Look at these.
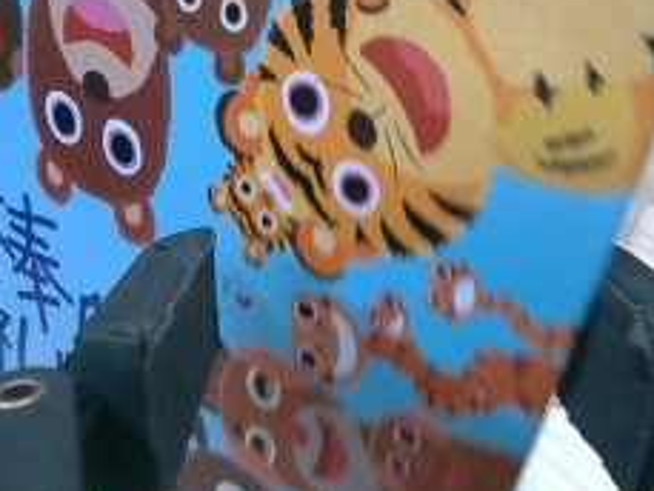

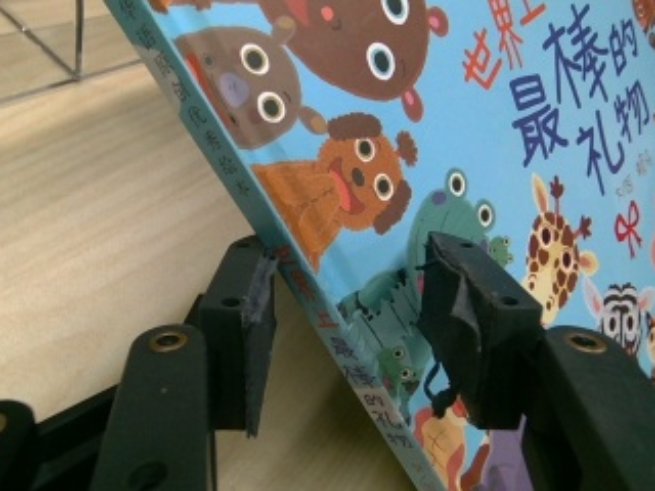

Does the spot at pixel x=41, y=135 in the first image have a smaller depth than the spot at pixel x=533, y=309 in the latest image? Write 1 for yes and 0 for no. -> 0
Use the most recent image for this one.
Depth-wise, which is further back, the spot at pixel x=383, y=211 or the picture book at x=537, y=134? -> picture book at x=537, y=134
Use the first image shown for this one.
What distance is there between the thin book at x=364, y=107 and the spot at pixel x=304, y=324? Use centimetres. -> 3.4
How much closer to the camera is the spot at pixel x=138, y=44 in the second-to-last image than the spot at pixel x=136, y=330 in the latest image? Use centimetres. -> 3.8
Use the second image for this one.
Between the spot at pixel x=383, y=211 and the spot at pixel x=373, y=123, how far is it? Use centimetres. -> 2.0
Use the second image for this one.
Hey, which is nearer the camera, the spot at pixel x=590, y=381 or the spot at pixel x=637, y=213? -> spot at pixel x=590, y=381
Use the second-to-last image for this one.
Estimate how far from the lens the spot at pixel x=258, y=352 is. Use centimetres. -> 10.0
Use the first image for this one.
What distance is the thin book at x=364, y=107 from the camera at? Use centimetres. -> 9.5
